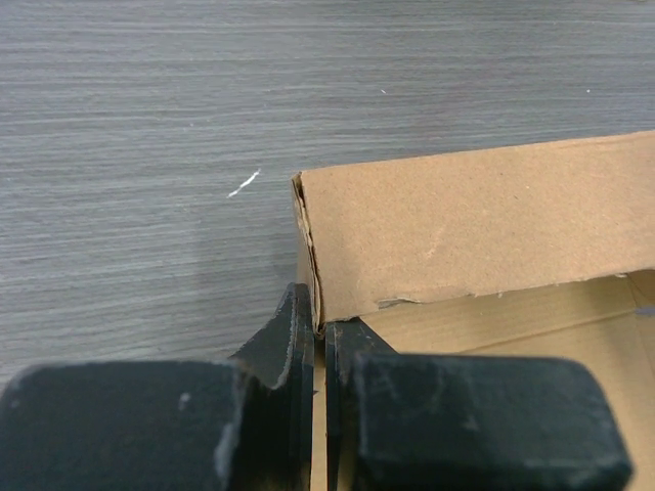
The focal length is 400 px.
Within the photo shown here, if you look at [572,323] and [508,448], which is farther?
[572,323]

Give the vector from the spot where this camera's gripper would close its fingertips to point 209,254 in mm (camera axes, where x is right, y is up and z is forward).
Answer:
(-60, 15, 63)

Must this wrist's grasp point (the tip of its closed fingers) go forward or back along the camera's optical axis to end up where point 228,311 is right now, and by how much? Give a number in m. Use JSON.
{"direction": "forward", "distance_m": 0.054}

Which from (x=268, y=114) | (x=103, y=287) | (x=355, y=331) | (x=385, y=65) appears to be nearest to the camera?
(x=355, y=331)

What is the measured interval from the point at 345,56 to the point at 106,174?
0.168m

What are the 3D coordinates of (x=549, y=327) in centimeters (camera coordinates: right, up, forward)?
(11.3, -4.1, 20.5)

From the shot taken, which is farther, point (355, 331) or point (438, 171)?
point (438, 171)

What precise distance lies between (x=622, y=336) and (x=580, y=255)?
12.9 cm

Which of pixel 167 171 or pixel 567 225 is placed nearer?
pixel 567 225

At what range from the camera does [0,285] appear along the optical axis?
7.62 inches

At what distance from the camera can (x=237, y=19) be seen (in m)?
0.268

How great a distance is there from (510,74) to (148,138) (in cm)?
24.7

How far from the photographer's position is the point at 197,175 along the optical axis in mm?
226

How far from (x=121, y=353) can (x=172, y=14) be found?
21.7cm

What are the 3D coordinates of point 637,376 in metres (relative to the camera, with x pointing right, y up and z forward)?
(0.159, -0.067, 0.205)

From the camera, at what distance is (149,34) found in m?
0.255

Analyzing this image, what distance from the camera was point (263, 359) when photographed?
0.267 feet

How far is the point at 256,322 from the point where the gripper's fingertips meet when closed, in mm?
66

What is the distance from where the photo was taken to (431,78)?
0.895 ft

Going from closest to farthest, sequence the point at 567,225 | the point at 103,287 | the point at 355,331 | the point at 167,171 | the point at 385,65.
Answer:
1. the point at 355,331
2. the point at 567,225
3. the point at 103,287
4. the point at 167,171
5. the point at 385,65

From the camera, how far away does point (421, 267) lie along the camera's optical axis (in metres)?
0.111

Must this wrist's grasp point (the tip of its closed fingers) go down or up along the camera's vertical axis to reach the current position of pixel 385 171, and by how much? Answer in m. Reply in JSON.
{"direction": "up", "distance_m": 0.042}

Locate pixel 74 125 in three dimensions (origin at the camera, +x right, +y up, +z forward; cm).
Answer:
(-14.5, 7.0, 22.7)

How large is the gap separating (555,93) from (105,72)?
0.983 ft

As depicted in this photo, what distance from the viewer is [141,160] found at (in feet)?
0.739

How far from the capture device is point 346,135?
0.248 metres

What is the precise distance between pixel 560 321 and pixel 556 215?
110 mm
